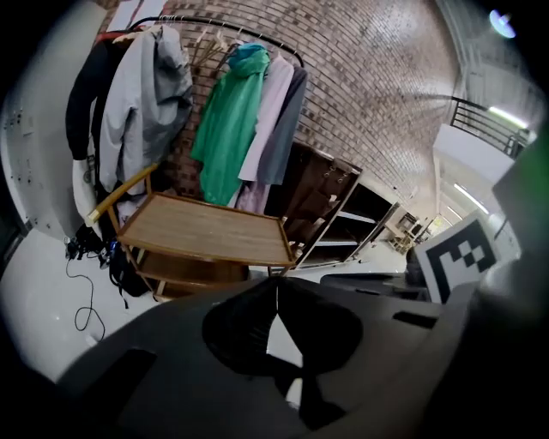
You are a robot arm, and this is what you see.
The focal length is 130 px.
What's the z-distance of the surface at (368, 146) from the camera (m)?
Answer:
Roughly 1.125m
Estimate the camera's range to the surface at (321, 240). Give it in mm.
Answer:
Roughly 1022mm
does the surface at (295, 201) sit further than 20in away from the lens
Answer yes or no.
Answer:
Yes
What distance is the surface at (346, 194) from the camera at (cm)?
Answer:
Roughly 71.2cm
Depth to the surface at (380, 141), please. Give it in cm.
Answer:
Roughly 112.7cm
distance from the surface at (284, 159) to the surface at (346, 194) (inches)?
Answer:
Roughly 17.4in
